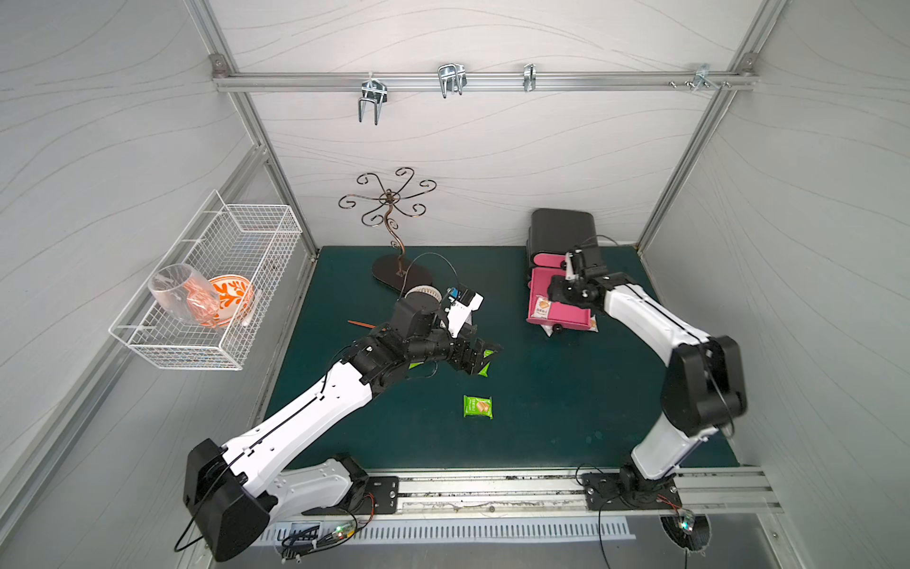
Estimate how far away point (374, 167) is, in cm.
103.1
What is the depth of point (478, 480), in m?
0.780
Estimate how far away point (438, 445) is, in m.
0.825
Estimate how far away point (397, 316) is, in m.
0.547
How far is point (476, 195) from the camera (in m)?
1.116
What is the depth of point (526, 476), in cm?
78.5
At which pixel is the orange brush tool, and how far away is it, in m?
(376, 327), 0.577 m
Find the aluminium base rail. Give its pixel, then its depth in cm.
(493, 499), 75.3 cm
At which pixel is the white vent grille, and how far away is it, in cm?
(618, 526), 72.0 cm
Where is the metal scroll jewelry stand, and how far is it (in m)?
(399, 270), 1.140 m
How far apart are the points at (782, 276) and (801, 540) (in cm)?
53.9
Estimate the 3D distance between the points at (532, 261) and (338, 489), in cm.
72.5
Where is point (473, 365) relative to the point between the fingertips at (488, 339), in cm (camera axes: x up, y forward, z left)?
-3.0, -9.1, 3.4
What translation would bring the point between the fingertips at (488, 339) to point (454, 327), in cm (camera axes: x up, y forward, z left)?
3.6, -7.6, 6.7
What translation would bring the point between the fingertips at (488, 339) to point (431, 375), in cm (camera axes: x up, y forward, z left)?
-5.7, -5.9, 11.2
